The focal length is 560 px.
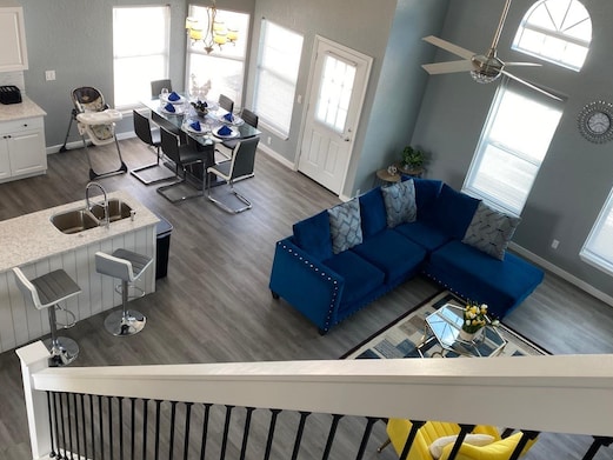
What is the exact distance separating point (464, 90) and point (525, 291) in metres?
2.93

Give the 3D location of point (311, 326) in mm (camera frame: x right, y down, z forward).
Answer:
(48, 989, 5764)

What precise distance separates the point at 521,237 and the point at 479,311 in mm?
2817

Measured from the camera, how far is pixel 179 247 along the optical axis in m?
6.60

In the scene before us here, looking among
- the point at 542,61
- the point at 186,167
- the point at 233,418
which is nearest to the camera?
the point at 233,418

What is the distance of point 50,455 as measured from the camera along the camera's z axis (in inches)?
143

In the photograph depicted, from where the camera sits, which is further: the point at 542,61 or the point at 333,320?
the point at 542,61

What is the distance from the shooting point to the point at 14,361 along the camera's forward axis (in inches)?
192

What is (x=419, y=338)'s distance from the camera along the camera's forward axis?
19.1 ft

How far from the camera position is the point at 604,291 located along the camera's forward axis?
694 cm

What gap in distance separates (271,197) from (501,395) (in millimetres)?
7075

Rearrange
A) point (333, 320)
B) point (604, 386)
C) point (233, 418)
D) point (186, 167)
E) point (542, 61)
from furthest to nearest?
point (186, 167)
point (542, 61)
point (333, 320)
point (233, 418)
point (604, 386)

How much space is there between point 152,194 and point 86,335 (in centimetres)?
274

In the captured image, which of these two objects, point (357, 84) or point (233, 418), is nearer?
point (233, 418)

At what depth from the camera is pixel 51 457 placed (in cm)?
362

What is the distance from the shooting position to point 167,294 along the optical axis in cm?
587

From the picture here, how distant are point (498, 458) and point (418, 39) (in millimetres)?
5428

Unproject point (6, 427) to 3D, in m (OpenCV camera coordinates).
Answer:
(-2.29, 1.51, 4.32)

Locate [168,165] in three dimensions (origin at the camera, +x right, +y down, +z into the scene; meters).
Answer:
(-2.04, -0.96, 8.27)

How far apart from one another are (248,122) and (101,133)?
6.75 feet

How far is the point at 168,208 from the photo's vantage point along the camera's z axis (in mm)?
7306

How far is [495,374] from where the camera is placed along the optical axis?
0.94 metres

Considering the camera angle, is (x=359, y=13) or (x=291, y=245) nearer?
(x=291, y=245)
